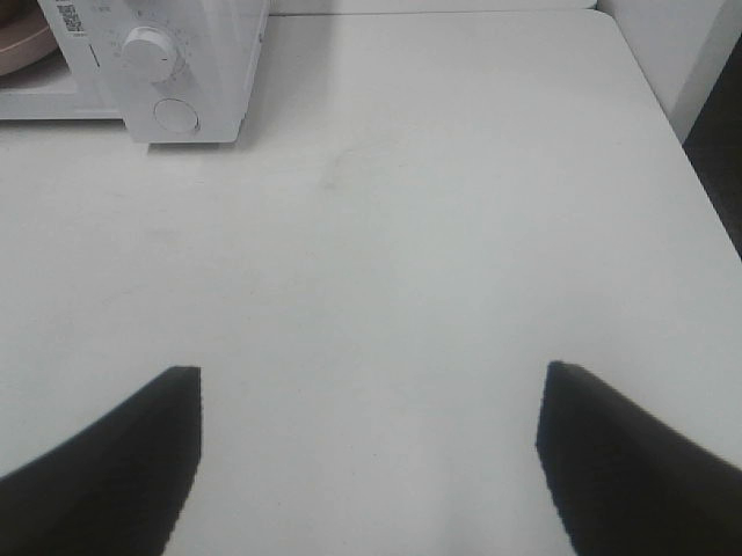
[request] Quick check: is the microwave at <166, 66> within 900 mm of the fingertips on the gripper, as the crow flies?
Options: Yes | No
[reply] Yes
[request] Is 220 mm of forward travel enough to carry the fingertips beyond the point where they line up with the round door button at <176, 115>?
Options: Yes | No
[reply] No
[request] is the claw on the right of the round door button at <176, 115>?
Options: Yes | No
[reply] Yes
